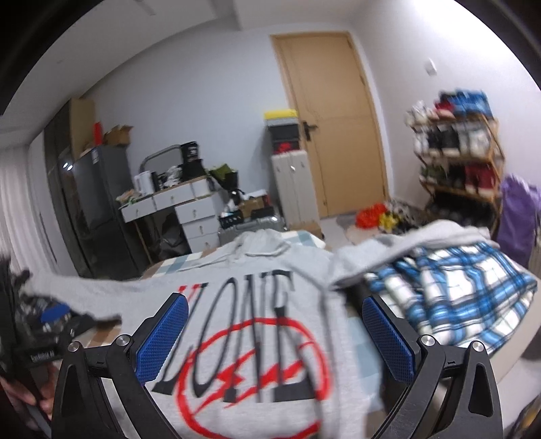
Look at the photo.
1. Please report the distance between the lens and the spot at (209,316). I need it in millimeters.
360 mm, roughly.
2. The spot at (214,399) and the spot at (262,153): which one is nearer to the camera?
The spot at (214,399) is closest.
3. Identify the one closer to the camera: the spot at (229,161) or the spot at (361,294).
Looks like the spot at (361,294).
4. How far from the camera would you say the spot at (220,76) is, in millimeters?
Around 1426 mm.
5. Compute the depth of the spot at (300,249) in camera coordinates. I need it in millimeters.
Its depth is about 542 mm.
